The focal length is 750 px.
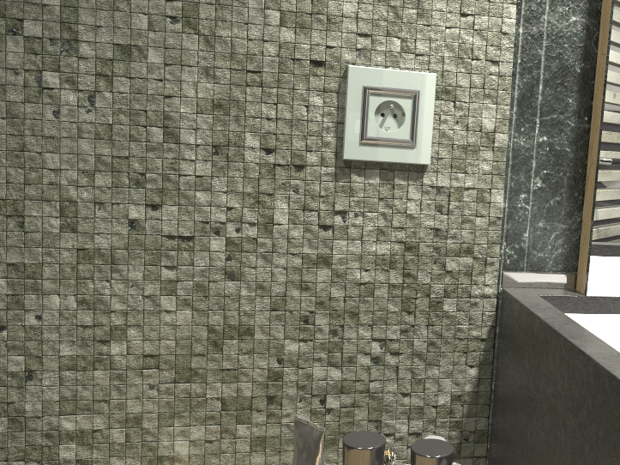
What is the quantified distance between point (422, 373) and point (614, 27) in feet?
1.88

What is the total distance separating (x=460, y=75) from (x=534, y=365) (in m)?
0.42

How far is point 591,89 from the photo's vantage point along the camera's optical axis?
105 centimetres

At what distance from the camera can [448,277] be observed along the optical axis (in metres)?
1.08

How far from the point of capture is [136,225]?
41.8 inches

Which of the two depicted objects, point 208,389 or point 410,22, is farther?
point 208,389

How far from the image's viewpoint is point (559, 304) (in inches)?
41.3

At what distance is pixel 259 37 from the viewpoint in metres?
1.03

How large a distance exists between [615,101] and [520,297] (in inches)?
12.3

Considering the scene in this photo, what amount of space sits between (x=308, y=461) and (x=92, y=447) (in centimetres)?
31

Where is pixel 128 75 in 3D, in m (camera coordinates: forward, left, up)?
(1.03, 0.23, 0.20)

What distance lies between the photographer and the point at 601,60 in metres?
1.02

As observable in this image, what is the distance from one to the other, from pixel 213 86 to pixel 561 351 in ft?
1.85

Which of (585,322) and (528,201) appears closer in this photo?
(585,322)

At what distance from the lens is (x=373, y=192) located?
41.8 inches

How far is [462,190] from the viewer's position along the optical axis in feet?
3.49

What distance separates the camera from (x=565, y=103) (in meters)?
1.05

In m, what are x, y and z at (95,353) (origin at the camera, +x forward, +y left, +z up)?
(1.08, 0.28, -0.16)

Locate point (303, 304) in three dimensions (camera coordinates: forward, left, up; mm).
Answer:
(1081, 7, -102)

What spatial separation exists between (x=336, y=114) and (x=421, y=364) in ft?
1.25
